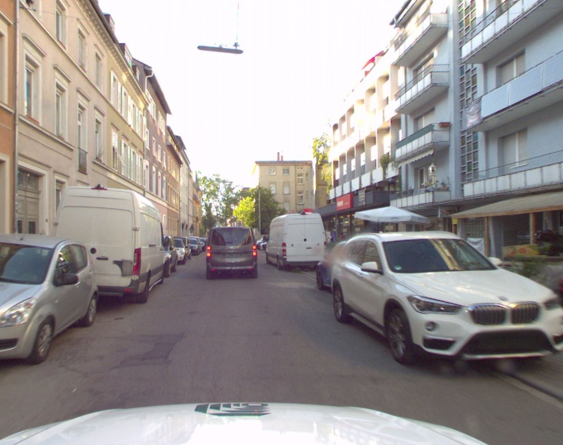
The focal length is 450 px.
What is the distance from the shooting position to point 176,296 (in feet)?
37.1

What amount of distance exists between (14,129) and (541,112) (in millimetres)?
16945

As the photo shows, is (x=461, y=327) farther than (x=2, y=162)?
No

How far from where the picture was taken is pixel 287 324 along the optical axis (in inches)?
311

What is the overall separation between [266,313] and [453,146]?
53.4ft

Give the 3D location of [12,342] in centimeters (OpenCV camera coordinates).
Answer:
(-322, 141, 495)

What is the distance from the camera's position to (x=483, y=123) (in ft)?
60.5

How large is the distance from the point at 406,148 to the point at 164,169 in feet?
83.6

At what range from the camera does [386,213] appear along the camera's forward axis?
77.0 ft

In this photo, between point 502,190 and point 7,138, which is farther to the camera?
point 502,190

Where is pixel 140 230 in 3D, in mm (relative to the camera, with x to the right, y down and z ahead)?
(-3097, 173, 9386)

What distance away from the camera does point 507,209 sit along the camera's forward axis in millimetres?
13133

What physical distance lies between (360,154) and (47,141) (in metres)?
46.4

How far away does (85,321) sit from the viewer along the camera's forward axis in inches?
300

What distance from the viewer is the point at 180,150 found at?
56.8 metres

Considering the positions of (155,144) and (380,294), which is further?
(155,144)

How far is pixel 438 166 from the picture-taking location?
78.5 ft

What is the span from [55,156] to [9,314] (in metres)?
11.8

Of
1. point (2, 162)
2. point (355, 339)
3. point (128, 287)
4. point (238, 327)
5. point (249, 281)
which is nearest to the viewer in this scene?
point (355, 339)

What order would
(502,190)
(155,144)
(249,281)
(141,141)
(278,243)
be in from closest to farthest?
1. (249,281)
2. (502,190)
3. (278,243)
4. (141,141)
5. (155,144)

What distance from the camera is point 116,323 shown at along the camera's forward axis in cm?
785

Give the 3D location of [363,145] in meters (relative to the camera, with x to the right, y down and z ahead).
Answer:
(9.51, -9.32, 57.35)

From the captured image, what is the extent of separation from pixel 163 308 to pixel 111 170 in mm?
15094
